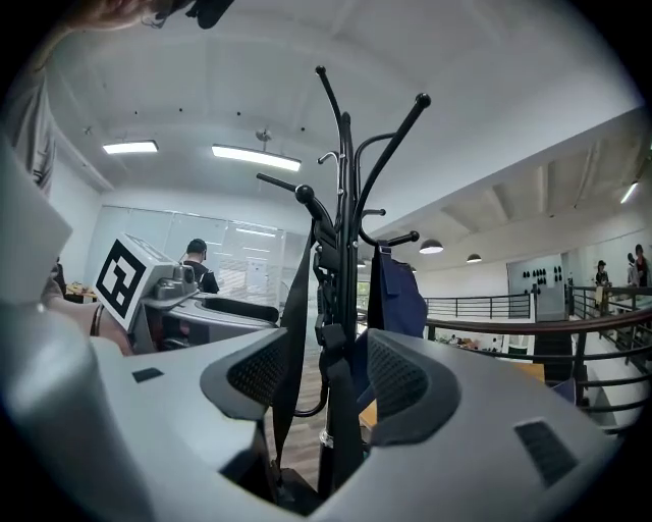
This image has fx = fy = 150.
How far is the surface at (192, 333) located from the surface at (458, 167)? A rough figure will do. about 73 inches
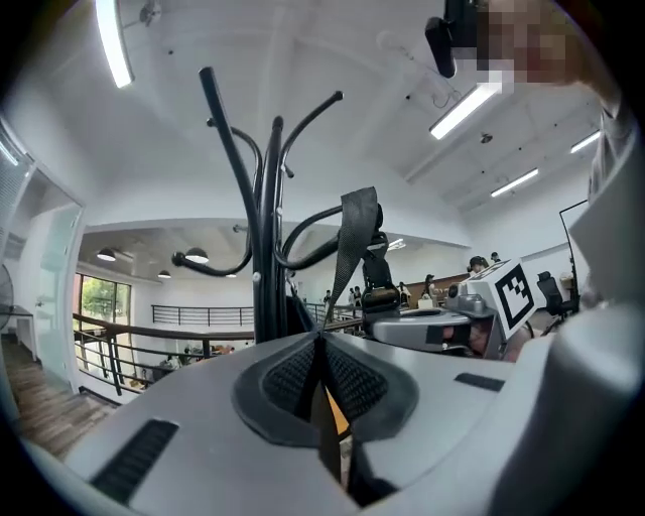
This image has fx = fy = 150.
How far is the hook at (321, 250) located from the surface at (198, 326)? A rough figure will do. about 300 inches
